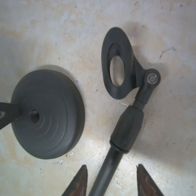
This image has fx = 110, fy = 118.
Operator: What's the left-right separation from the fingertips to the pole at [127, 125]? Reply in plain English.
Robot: For the pole at [127, 125]: 1.4 centimetres to the right.
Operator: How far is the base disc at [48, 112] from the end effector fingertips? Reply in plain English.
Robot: I estimate 10.3 centimetres.
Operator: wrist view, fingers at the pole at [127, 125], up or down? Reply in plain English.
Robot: Direction: up.
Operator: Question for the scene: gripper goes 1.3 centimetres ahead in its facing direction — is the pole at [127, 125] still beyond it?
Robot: yes
